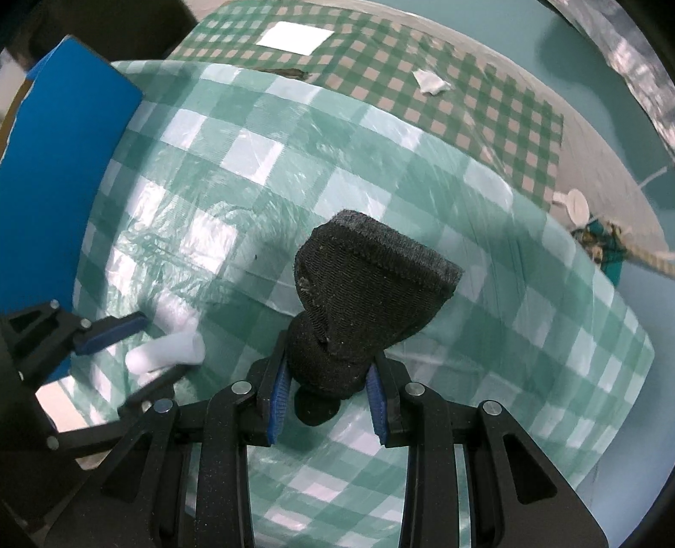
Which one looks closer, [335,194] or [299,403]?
[299,403]

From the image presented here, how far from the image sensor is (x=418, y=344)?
138 millimetres

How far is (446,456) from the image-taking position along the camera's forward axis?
50mm

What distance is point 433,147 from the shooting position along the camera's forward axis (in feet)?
0.445

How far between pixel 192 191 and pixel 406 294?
0.479 ft

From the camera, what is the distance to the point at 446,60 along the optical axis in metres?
0.441

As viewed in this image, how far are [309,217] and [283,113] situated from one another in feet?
0.234

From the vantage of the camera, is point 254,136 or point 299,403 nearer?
point 299,403

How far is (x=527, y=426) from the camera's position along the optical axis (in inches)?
5.18

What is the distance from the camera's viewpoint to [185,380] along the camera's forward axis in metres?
0.147

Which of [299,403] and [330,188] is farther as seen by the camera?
[330,188]

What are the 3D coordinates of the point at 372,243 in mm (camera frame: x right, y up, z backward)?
(10, 9, -72)

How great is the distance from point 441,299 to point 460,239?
78 mm

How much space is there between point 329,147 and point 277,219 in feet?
0.168

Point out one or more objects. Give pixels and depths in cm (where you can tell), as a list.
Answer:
- blue board [66,146]
- white paper square [296,38]
- black knitted sock [373,278]: 7.4 cm
- rope [655,262]
- crumpled white scrap [431,83]: 44.3 cm
- glossy checked cloth [424,189]: 13.7 cm

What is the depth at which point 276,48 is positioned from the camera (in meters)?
0.490

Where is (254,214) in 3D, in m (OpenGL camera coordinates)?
(-0.047, 0.034, -0.143)

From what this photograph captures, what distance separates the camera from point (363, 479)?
140 mm
